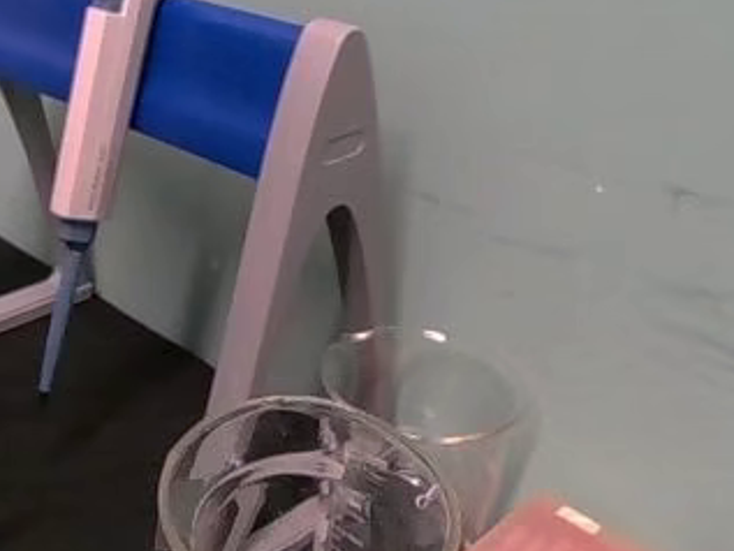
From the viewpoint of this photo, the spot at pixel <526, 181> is 0.443 meters away.
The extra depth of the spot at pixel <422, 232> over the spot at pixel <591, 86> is 0.081 meters.
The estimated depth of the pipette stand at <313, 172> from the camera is 0.384 meters.
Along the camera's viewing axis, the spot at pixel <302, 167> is 0.377 meters out.
